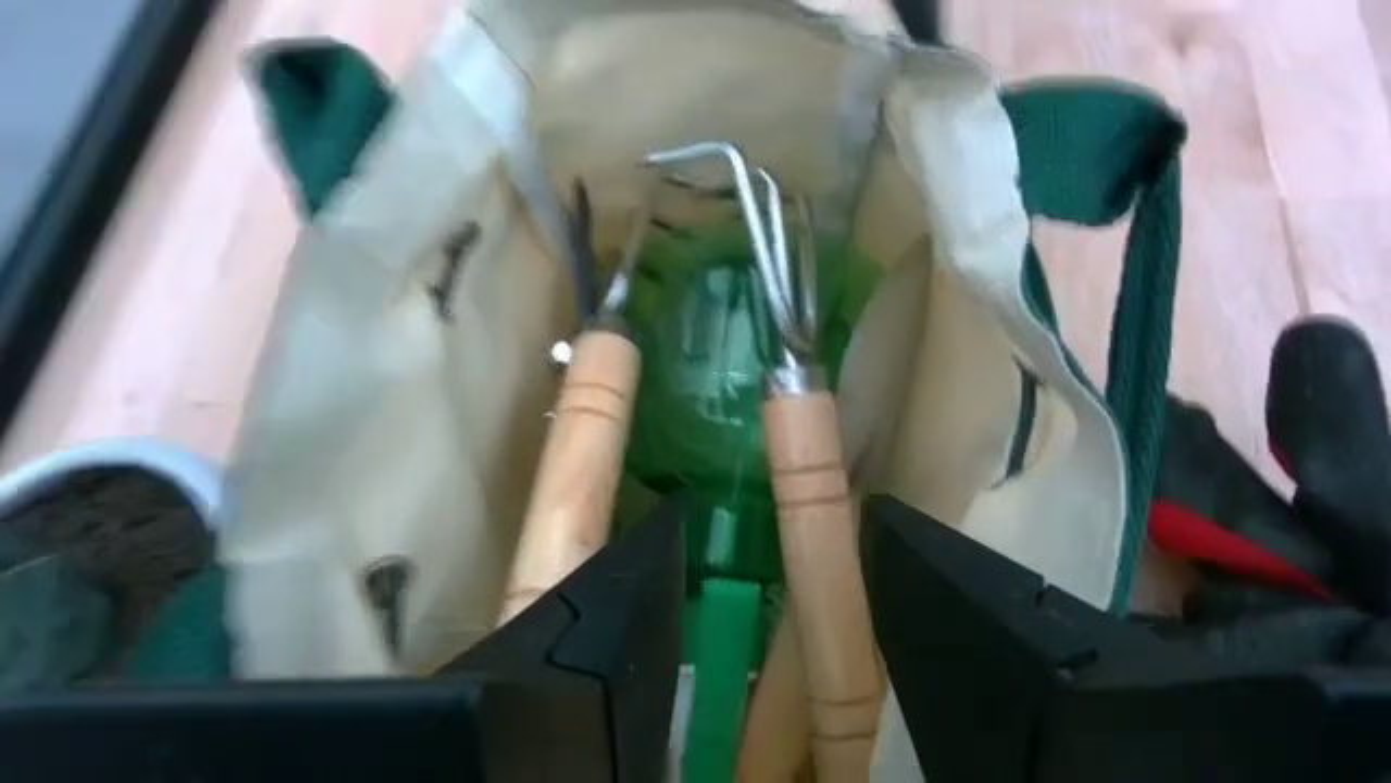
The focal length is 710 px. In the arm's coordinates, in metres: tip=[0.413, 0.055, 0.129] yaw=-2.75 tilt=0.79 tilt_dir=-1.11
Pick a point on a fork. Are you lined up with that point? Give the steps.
Fork: at (809, 486)
Going straight down, the gripper lands at: (765, 568)
Offset right in the image ~ 0.010 m
Offset up in the image ~ 0.016 m
Image right, in the arm's axes = (cos(yaw), sin(yaw)) = (cos(-2.75), sin(-2.75)) = (-0.924, -0.382)
Image up, in the arm's axes = (-sin(yaw), cos(yaw)) = (0.382, -0.924)
Move = offset right * image right + offset up * image up = 0.010 * (-0.924, -0.382) + 0.016 * (0.382, -0.924) = (-0.003, -0.019) m
New position = tip + move = (0.413, 0.055) + (-0.003, -0.019) = (0.410, 0.036) m
Length of the move = sqrt((-0.003)**2 + (-0.019)**2) = 0.019 m
Lined up (within 0.02 m)? 0.019 < 0.02, so yes
